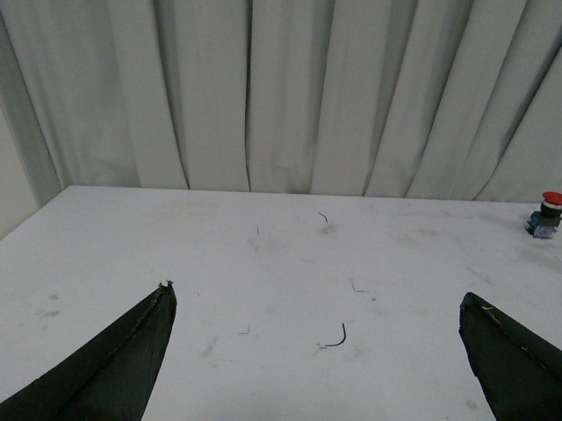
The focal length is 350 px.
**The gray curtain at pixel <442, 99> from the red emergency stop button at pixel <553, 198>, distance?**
about 9.8 inches

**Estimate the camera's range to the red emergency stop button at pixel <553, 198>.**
about 22.7 inches

